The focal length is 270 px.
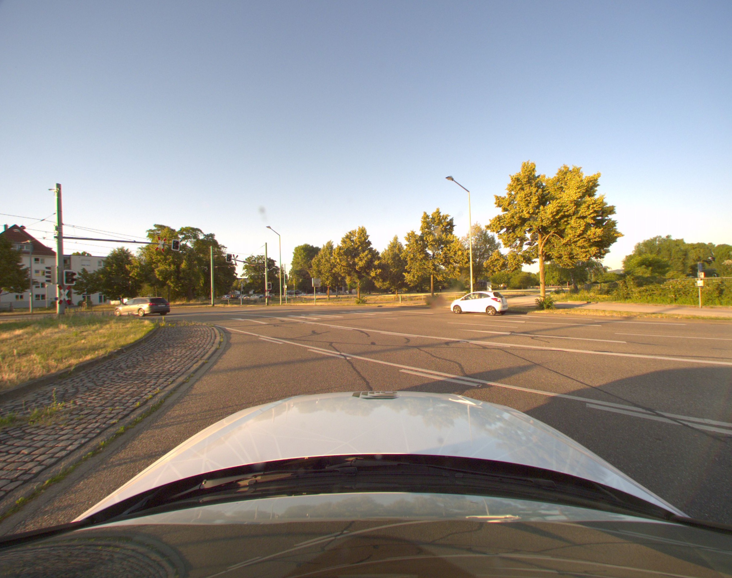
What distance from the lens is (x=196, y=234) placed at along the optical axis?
46.8 m

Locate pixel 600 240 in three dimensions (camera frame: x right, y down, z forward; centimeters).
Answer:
(1499, -301, 1788)

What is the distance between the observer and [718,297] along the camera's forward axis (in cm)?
1919

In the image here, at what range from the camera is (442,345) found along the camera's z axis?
7.39 metres

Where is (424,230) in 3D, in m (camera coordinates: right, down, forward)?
(5.02, -5.26, 25.65)

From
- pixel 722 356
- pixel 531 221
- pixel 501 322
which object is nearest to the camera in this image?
pixel 722 356

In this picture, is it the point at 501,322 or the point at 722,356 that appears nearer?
the point at 722,356

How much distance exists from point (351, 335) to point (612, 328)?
997 centimetres

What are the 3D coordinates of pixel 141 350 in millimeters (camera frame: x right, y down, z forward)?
(-5861, 1602, 7000)

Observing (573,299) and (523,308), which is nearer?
(523,308)

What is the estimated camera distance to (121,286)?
149 feet

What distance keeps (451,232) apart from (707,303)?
59.6 feet

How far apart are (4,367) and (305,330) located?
7.08 m

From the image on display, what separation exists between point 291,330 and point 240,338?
208 centimetres

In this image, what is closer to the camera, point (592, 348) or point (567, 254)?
point (592, 348)

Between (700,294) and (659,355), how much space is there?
2245 centimetres

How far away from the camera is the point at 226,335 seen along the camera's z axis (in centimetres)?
976

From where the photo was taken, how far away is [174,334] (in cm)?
976

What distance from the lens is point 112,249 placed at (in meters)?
46.3

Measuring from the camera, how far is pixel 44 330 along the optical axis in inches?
421

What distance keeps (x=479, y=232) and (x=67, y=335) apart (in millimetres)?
33659

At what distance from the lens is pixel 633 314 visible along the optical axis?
14.6 meters

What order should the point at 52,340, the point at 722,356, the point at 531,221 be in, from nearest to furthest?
the point at 722,356 < the point at 52,340 < the point at 531,221
